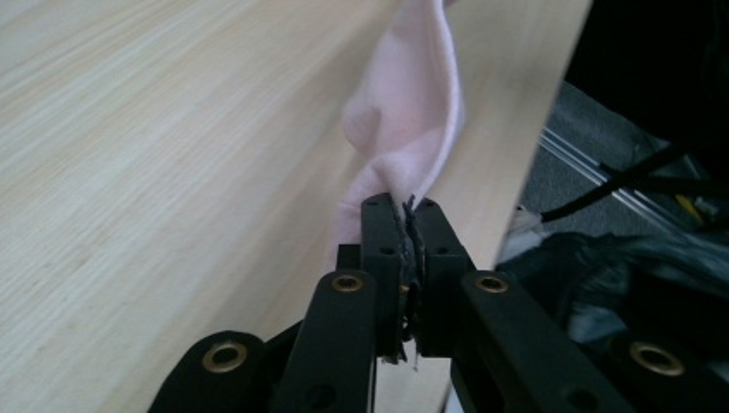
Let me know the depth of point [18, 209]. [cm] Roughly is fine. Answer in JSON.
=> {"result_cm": 14}
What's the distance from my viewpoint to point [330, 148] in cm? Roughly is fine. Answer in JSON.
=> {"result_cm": 19}
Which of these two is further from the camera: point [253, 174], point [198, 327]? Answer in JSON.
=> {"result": "point [253, 174]"}
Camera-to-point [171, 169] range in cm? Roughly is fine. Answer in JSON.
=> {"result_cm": 16}
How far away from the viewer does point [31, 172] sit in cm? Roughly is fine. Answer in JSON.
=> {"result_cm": 14}
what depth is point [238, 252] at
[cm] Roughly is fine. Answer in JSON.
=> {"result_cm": 15}
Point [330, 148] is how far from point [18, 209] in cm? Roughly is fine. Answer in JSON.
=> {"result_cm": 13}
